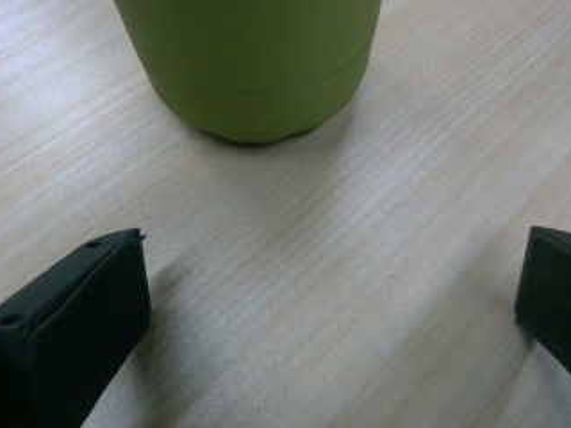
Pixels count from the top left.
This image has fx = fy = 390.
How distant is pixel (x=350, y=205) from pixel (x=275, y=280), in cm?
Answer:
3 cm
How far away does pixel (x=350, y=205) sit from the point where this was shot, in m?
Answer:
0.11 m
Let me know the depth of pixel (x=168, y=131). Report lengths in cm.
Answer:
12 cm
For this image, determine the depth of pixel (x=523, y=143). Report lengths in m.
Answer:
0.12 m
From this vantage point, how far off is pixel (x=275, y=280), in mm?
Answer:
101 mm
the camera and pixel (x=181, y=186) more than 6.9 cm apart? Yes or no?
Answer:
yes
